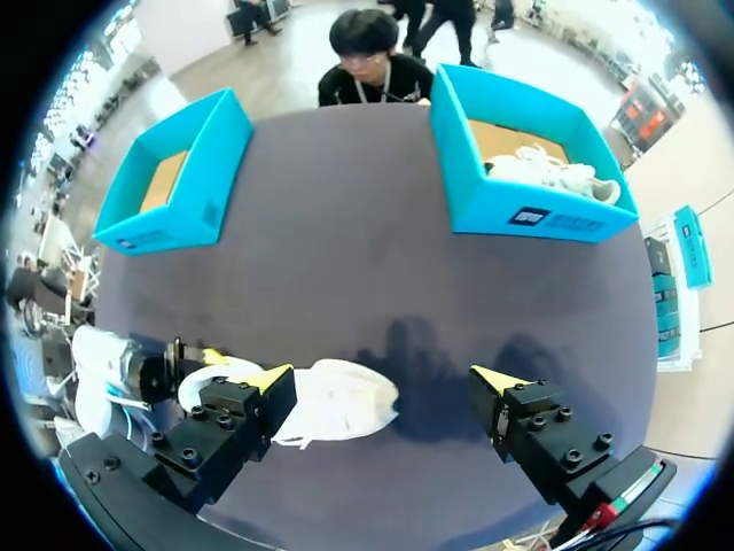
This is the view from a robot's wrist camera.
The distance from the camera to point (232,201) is 38 cm.
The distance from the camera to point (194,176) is 27 cm.
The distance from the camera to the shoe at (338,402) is 23 cm.
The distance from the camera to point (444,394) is 31 cm.
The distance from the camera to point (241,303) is 34 cm.
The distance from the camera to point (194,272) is 35 cm.
